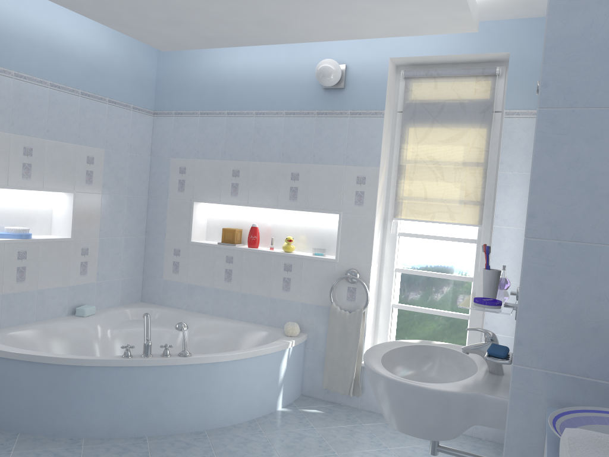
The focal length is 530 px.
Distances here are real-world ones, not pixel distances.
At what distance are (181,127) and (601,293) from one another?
357 cm

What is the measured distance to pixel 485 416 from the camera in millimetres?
1631

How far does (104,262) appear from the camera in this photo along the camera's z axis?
13.3ft

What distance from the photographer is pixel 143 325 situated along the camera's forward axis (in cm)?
402

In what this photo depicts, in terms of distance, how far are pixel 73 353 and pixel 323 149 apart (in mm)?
2218

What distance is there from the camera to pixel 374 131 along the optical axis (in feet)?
11.7

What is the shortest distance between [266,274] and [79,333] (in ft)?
4.44

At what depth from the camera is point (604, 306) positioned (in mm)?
1292

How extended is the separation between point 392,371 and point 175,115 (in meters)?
3.02

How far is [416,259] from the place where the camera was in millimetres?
3674

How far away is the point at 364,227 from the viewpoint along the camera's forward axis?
3615 millimetres

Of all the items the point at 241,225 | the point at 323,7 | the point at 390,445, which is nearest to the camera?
the point at 323,7

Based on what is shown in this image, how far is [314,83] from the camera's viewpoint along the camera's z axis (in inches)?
148

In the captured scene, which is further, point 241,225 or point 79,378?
point 241,225

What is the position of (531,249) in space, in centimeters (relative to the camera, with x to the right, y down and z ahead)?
(58, 5, 136)

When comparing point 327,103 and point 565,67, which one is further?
point 327,103

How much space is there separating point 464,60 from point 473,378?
240 centimetres

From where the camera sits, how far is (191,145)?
422 cm

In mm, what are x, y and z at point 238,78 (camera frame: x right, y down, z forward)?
(-507, -1144, 4033)

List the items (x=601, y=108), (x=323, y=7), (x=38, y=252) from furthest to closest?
1. (x=38, y=252)
2. (x=323, y=7)
3. (x=601, y=108)

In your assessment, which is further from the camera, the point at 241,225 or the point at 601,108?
the point at 241,225

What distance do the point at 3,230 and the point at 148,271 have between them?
3.96ft

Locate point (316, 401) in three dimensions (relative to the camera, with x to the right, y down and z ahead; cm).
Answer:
(8, 122, 371)
